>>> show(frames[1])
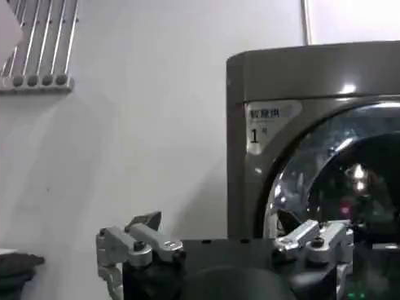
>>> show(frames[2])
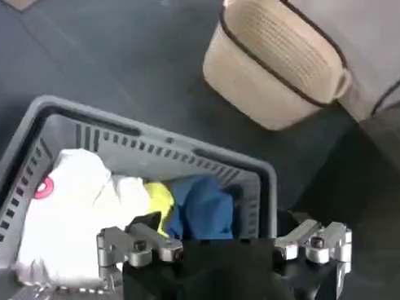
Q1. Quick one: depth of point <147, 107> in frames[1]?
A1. That's 1.63m.

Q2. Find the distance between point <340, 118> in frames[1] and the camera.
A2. 0.58m.

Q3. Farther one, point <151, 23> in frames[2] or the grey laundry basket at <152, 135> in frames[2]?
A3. It would be point <151, 23> in frames[2].

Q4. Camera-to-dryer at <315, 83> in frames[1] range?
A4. Depth: 0.61m.

